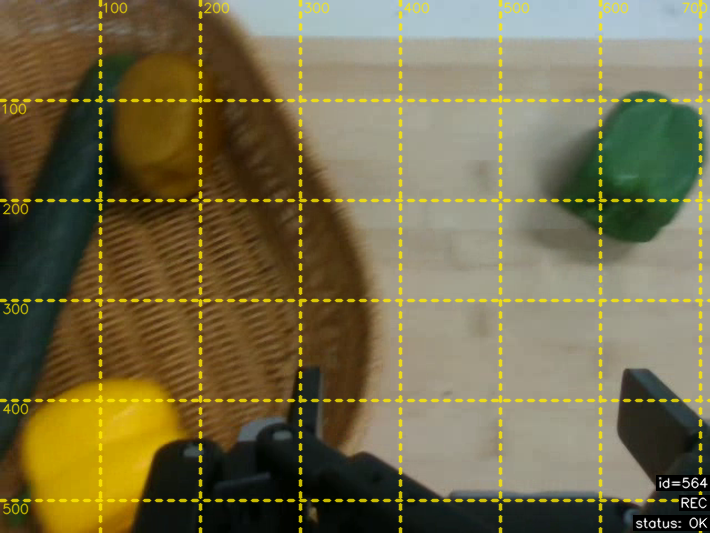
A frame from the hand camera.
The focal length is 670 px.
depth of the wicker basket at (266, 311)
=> 41.4 centimeters.
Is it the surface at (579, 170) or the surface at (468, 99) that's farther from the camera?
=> The surface at (468, 99).
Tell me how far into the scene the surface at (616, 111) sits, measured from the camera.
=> 40.5 centimeters.
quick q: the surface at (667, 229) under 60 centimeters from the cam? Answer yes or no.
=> Yes.
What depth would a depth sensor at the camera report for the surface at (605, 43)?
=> 48.2 centimeters.
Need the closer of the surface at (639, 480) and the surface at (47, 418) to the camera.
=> The surface at (47, 418).
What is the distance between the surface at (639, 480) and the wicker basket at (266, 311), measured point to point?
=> 24.4 centimeters.
